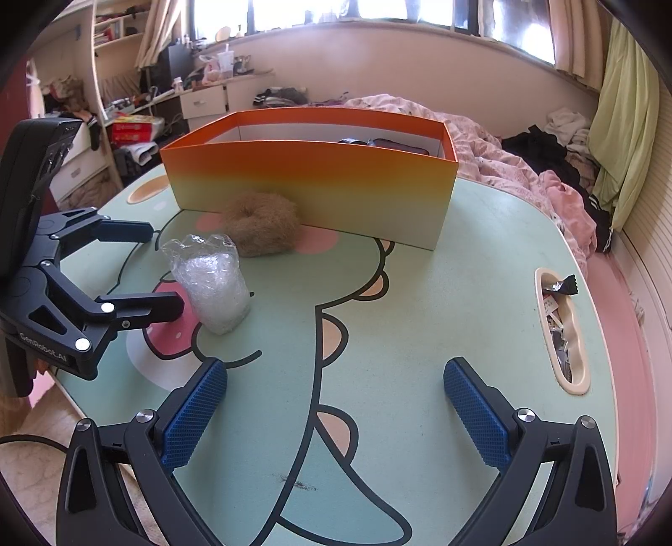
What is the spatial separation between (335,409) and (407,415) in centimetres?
3.1

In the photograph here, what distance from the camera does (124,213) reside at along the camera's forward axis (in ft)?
0.740

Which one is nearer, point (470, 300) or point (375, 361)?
point (375, 361)

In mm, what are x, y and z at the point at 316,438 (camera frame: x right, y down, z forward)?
(-7, 61, 90)

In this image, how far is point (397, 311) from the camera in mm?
134

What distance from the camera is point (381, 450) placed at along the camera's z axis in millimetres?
86

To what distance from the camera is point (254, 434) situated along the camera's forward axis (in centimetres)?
9.0

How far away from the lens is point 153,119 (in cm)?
105.7

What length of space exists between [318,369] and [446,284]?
0.092 m

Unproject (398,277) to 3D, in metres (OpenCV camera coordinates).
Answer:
(0.038, -0.005, 0.152)

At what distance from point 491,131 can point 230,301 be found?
1415 mm

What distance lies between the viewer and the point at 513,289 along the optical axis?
14.4 centimetres

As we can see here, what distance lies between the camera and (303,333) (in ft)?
0.411

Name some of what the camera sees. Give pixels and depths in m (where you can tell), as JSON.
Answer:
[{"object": "fuzzy brown ring", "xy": [263, 222]}, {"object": "table", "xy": [420, 315], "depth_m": 0.132}, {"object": "plastic bag", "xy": [211, 283], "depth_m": 0.109}, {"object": "orange box", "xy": [311, 185], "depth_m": 0.161}]

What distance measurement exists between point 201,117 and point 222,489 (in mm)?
1602

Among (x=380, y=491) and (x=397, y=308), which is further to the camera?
(x=397, y=308)

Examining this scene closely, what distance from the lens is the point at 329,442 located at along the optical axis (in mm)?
89

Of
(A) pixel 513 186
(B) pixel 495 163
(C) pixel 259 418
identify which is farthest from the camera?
(B) pixel 495 163
